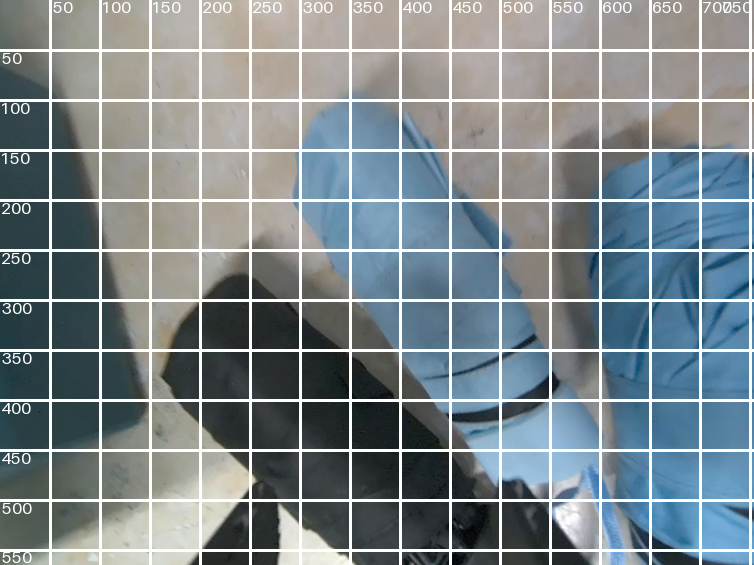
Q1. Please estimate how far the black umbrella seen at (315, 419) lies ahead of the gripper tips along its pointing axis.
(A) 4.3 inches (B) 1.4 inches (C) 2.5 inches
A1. (C)

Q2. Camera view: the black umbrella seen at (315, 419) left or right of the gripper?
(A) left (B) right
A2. (A)

